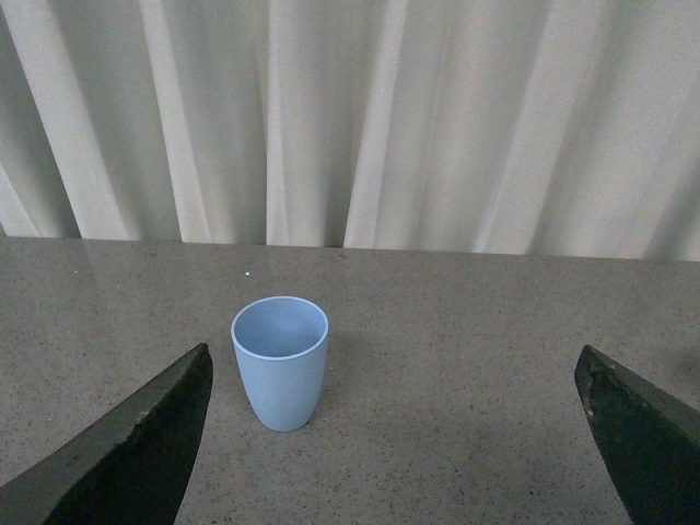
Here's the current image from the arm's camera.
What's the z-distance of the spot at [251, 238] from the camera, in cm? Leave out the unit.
70.6
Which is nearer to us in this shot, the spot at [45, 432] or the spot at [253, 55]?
spot at [45, 432]
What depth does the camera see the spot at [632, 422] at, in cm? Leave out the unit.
8.2
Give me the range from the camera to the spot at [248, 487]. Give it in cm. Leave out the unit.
34.5
